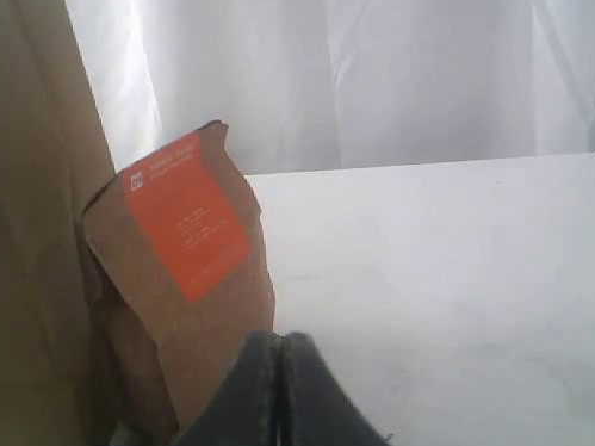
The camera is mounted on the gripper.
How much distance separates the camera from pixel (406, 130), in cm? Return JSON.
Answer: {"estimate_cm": 82}
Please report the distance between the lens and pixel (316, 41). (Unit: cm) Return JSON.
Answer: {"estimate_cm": 77}
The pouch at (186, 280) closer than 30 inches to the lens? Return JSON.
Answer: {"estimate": true}
